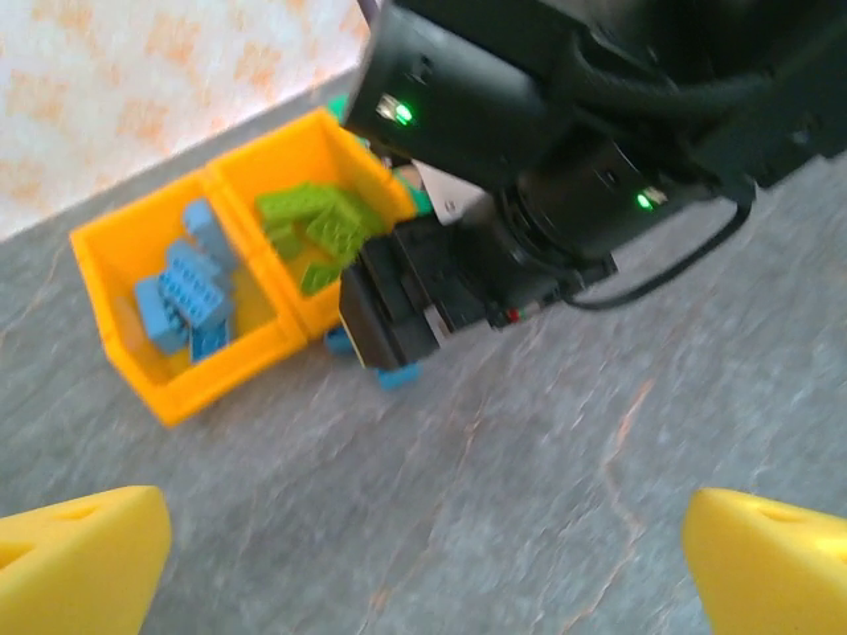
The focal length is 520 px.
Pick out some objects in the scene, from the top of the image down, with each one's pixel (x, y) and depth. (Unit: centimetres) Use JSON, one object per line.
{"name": "orange divided bin", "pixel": [311, 148], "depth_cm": 48.1}
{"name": "green toy block", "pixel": [305, 201], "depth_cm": 46.6}
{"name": "blue toy block", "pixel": [199, 220], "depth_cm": 42.6}
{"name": "green toy block", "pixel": [285, 240], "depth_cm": 45.4}
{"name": "orange divided bin", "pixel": [115, 250], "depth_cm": 43.9}
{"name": "blue toy block", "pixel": [181, 255], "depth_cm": 44.3}
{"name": "green toy block", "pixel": [316, 277], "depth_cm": 43.2}
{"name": "blue toy block", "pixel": [196, 298], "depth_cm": 40.8}
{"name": "blue toy block", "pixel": [162, 323], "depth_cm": 41.6}
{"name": "blue toy block", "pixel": [203, 343], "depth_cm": 41.0}

